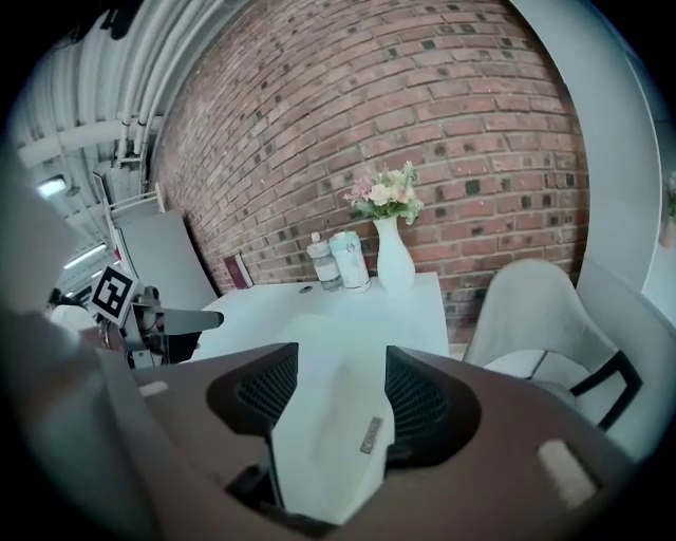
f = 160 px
Tell me the distance from the camera to the surface at (227,342). Approximately 433 millimeters
Let me know the depth of the surface at (273,315). Approximately 522 millimeters
depth check: the surface at (485,247) vs the surface at (296,180), which is farther The surface at (296,180)
Let me check the distance from the surface at (485,247) to the surface at (227,342). Approximately 866 millimeters
Please determine how far apart the surface at (266,170) and the surface at (327,274) are. Approximately 494 millimeters
In this picture, how far from the camera is the surface at (327,274)? Approximately 513 millimeters
Need to know the nearer one: the surface at (266,170) or the surface at (303,365). The surface at (303,365)
I'm wondering how far the surface at (303,365) is from the surface at (296,180). Approximately 579 millimeters
